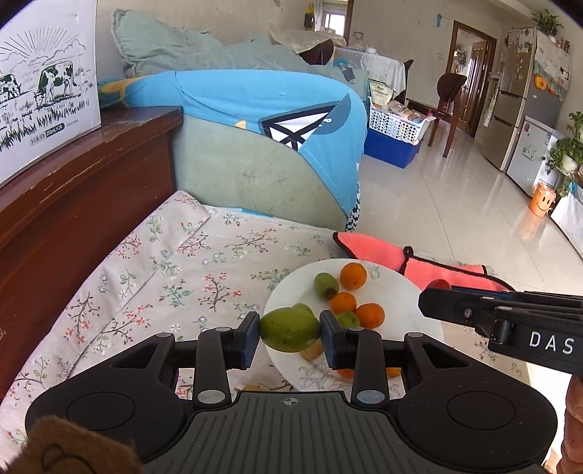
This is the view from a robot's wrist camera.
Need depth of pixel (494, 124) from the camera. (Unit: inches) It's roughly 90.8 in from the lens.
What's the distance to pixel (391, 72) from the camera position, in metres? Close to 1.859 m.
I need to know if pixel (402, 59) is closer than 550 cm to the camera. yes
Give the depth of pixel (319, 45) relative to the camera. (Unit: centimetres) Pixel (319, 45) sits about 151.2 cm away.
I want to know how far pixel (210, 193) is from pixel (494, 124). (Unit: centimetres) Straight line: 346.0 cm.
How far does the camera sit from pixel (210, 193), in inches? Roughly 18.2 in from the viewpoint.
